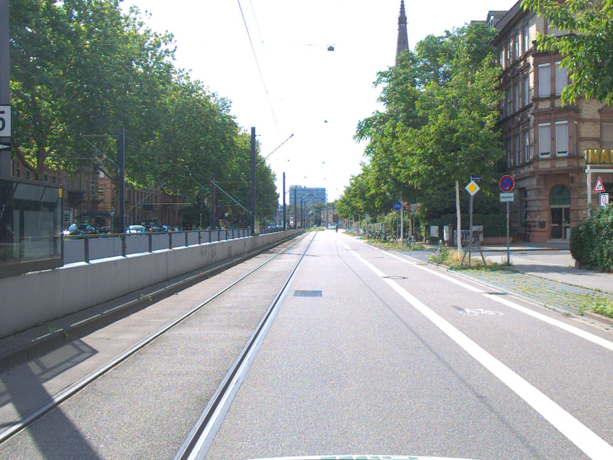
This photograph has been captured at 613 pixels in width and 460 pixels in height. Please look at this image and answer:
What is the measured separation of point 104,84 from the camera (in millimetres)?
43149

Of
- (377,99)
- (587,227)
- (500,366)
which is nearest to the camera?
(500,366)

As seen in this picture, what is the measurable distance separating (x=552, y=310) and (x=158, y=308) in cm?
741

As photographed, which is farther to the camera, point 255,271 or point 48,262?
point 255,271

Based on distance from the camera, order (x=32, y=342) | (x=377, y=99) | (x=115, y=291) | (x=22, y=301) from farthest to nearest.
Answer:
(x=377, y=99) > (x=115, y=291) > (x=22, y=301) > (x=32, y=342)

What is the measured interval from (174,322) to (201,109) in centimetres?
7230

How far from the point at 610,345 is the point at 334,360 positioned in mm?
3851

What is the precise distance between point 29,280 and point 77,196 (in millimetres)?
75941

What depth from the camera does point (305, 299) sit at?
512 inches

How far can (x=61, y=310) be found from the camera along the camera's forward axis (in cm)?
943

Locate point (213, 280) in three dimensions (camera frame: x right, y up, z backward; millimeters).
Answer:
(-2602, -1353, -17566)

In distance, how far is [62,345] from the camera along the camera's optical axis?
810cm

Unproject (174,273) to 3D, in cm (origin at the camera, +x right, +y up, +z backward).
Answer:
(-348, -110, -1649)

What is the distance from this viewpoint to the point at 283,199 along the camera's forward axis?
6994 centimetres

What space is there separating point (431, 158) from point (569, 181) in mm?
19520

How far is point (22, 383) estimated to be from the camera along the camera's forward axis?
20.3 ft

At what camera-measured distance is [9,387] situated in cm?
604

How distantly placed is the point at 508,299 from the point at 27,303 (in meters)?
9.53

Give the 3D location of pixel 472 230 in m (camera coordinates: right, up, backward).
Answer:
(10.01, -0.01, -36.89)

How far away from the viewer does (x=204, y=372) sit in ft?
22.1

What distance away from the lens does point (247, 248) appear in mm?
32979

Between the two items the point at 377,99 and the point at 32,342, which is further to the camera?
the point at 377,99
